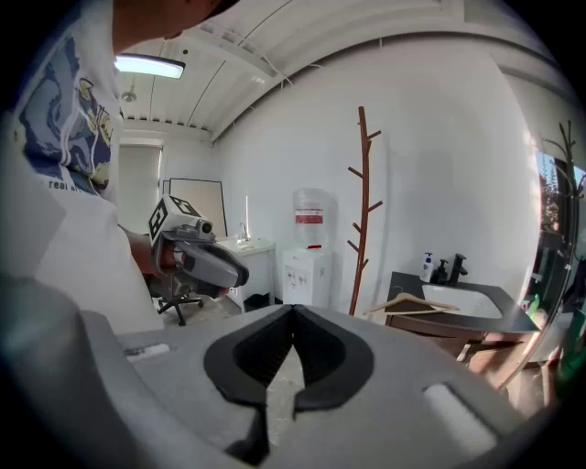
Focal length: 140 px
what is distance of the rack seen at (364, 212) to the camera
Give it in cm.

63.5 cm

